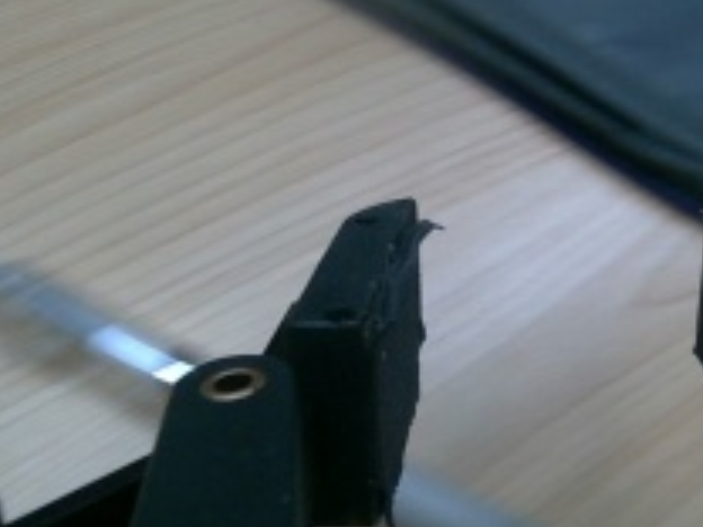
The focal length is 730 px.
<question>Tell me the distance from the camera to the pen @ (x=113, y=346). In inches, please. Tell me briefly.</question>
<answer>The depth of the pen @ (x=113, y=346) is 6.3 in.</answer>
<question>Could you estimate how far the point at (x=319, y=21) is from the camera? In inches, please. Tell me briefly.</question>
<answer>The point at (x=319, y=21) sits 8.7 in from the camera.</answer>
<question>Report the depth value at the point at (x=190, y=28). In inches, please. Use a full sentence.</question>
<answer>The point at (x=190, y=28) appears at a camera distance of 8.8 in.</answer>
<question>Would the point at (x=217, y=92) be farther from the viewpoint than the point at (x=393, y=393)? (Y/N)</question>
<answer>Y</answer>
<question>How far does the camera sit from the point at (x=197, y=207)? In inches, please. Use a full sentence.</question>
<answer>As far as I can tell, the point at (x=197, y=207) is 7.3 in from the camera.</answer>
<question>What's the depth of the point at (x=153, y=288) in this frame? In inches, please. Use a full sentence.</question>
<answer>In camera coordinates, the point at (x=153, y=288) has a depth of 6.9 in.</answer>
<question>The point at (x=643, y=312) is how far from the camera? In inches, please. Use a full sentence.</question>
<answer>The point at (x=643, y=312) appears at a camera distance of 6.3 in.</answer>
